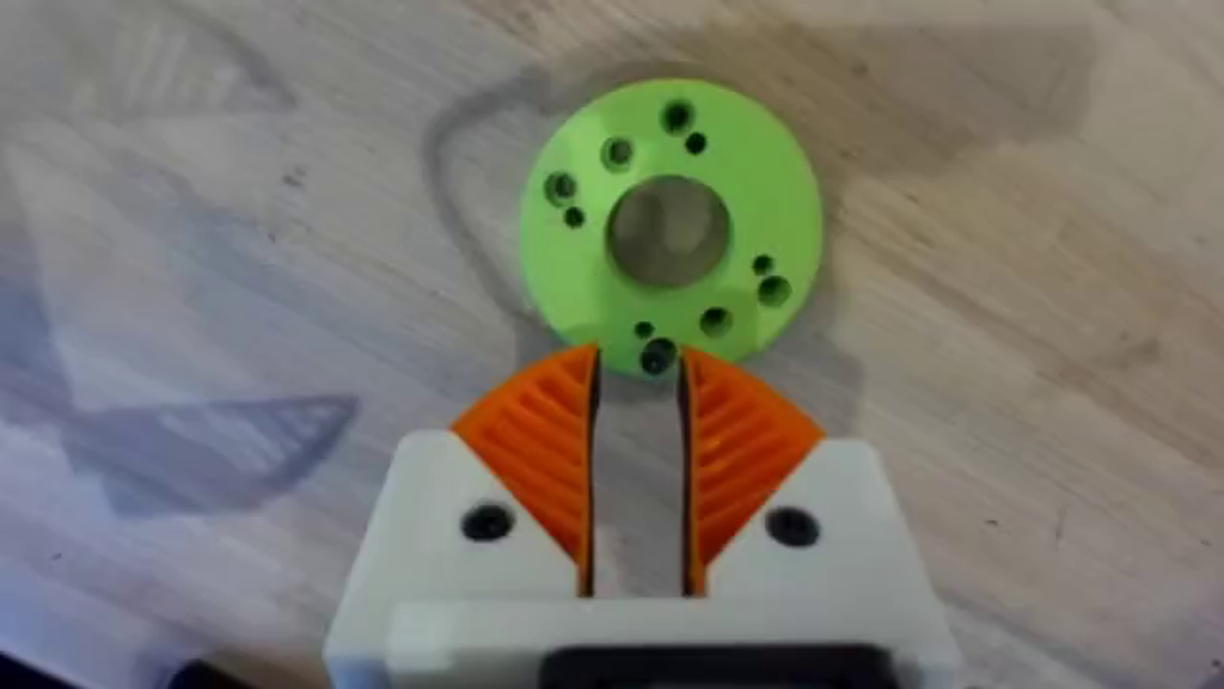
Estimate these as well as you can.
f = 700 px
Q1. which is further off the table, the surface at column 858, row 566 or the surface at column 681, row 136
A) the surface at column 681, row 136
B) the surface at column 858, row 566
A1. B) the surface at column 858, row 566

